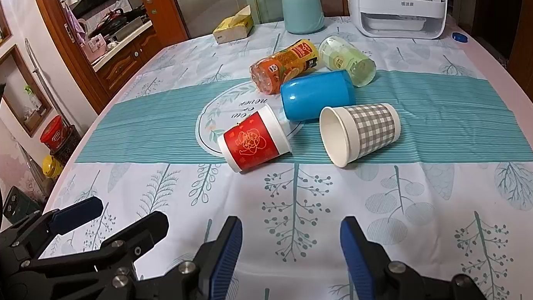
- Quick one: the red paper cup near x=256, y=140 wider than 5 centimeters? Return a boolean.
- true
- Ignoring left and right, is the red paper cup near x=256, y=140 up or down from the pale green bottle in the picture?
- down
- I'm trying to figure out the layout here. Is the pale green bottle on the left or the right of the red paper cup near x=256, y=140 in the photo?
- right
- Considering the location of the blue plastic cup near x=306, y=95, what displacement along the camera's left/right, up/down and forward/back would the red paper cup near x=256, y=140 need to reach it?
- right 6.1 centimeters / up 6.6 centimeters / forward 4.4 centimeters
